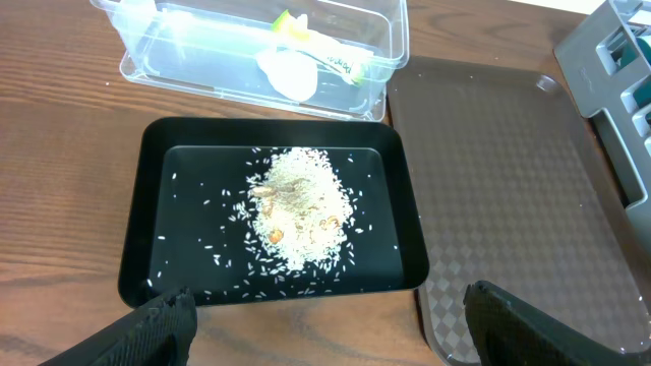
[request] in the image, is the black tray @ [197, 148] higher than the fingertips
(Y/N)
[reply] Y
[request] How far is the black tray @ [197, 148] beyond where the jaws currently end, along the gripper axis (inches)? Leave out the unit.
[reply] 10.9
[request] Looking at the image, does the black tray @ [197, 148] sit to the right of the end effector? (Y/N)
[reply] N
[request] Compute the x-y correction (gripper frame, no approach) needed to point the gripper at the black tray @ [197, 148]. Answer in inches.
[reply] 5.7 to the left / 2.1 down
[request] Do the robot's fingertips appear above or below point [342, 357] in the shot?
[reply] above
